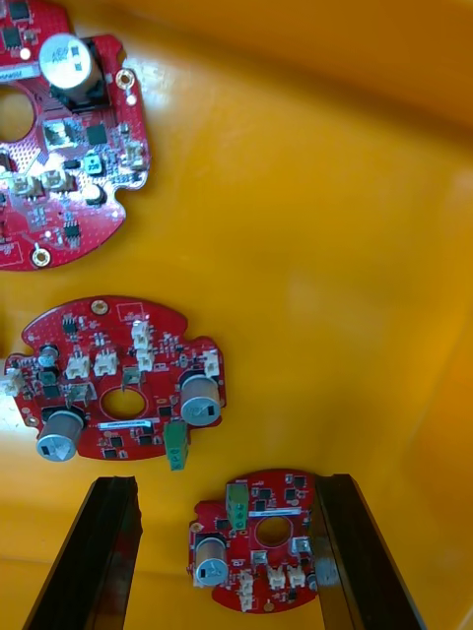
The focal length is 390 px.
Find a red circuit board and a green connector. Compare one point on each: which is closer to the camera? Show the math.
Red circuit board: at (56, 228), depth ≈ 13.8 cm
Green connector: at (176, 445), depth ≈ 17.2 cm
Comparison: 13.8 < 17.2
Closer to the camera: red circuit board
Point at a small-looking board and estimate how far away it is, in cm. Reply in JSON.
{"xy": [73, 366], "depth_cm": 15.3}
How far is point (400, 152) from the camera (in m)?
0.154
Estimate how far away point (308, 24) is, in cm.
11.4
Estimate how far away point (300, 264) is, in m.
0.165
